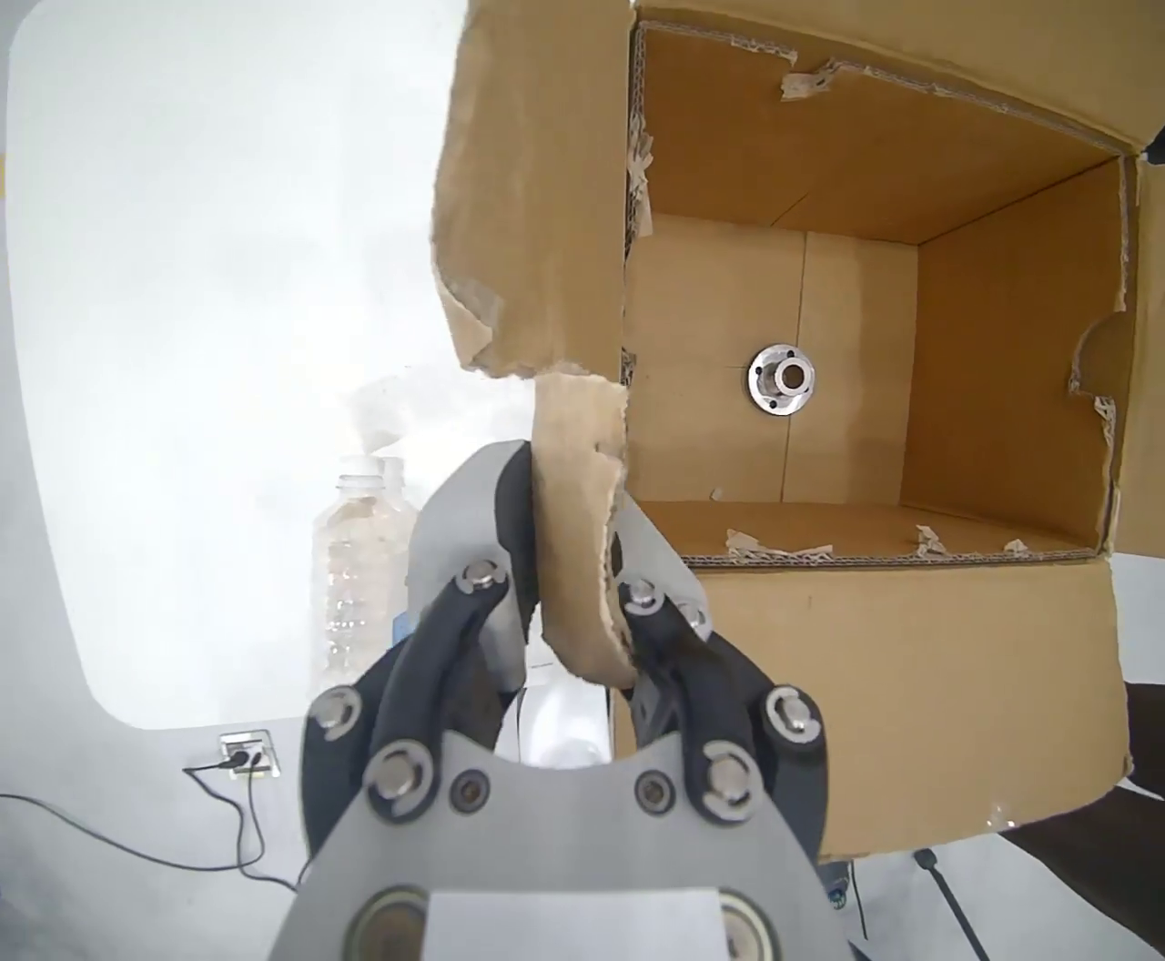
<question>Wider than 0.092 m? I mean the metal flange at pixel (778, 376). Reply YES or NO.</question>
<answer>NO.</answer>
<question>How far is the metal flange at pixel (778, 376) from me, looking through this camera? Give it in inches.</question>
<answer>About 13.2 in.</answer>
